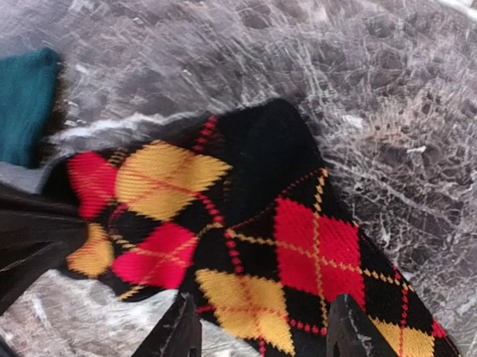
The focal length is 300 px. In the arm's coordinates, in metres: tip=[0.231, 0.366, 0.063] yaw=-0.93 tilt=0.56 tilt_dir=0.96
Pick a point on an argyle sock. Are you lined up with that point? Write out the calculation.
Argyle sock: pixel (221, 211)
Going straight down, the gripper lands at: (285, 272)
Gap right in the picture ≈ -0.027 m
Gap up in the picture ≈ 0.025 m
Picture right, in the arm's axes = (cos(yaw), sin(yaw)) = (cos(-0.93), sin(-0.93)) = (0.598, -0.802)
Picture up, in the arm's axes = (-sin(yaw), cos(yaw)) = (0.802, 0.598)
Move = gap right * picture right + gap up * picture up = -0.027 * (0.598, -0.802) + 0.025 * (0.802, 0.598) = (0.004, 0.037) m
Goal = tip + move = (0.231, 0.366) + (0.004, 0.037) = (0.235, 0.403) m
Length of the move = sqrt(0.004^2 + 0.037^2) = 0.037 m
Lined up (within 0.02 m)? 0.037 >= 0.02, so no
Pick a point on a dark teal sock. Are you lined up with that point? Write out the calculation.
Dark teal sock: pixel (26, 77)
Going straight down, the gripper lands at: (285, 272)
Gap right in the picture ≈ -0.174 m
Gap up in the picture ≈ 0.113 m
Picture right, in the arm's axes = (cos(yaw), sin(yaw)) = (cos(-0.93), sin(-0.93)) = (0.598, -0.802)
Picture up, in the arm's axes = (-sin(yaw), cos(yaw)) = (0.802, 0.598)
Move = gap right * picture right + gap up * picture up = -0.174 * (0.598, -0.802) + 0.113 * (0.802, 0.598) = (-0.013, 0.207) m
Goal = tip + move = (0.231, 0.366) + (-0.013, 0.207) = (0.218, 0.573) m
Length of the move = sqrt((-0.013)^2 + 0.207^2) = 0.207 m
Lined up (within 0.02 m)? 0.207 >= 0.02, so no
